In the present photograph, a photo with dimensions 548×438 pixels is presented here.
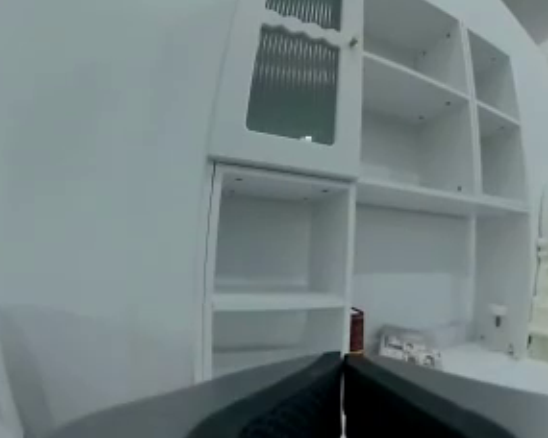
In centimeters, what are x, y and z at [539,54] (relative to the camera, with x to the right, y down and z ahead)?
(180.3, -118.9, 133.0)

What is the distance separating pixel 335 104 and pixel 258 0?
296 millimetres

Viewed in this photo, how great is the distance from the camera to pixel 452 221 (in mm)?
959

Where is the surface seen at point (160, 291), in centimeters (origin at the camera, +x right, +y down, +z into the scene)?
(-29.5, 18.4, 74.5)

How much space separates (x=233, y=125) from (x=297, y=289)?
1.563ft

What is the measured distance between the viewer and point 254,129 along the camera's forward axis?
542 mm

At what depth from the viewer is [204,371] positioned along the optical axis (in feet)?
1.678

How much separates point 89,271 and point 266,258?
0.460m

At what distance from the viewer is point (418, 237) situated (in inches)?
36.08

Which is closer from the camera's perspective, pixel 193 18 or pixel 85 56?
pixel 85 56

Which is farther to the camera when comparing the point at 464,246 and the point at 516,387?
the point at 464,246

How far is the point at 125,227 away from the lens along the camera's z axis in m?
0.737

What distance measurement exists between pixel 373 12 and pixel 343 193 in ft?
2.258

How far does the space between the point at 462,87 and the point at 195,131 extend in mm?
819

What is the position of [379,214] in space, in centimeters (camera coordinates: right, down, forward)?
(33.7, -1.5, 88.7)

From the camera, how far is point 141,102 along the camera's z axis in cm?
76.0

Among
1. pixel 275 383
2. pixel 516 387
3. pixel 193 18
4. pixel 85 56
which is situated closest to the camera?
pixel 275 383

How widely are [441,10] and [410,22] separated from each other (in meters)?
0.115

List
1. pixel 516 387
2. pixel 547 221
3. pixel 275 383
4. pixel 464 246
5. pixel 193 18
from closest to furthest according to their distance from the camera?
1. pixel 275 383
2. pixel 516 387
3. pixel 193 18
4. pixel 464 246
5. pixel 547 221

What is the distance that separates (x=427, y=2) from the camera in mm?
707

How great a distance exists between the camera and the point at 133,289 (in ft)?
2.398

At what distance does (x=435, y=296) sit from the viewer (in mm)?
916

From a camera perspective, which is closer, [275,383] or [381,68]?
[275,383]
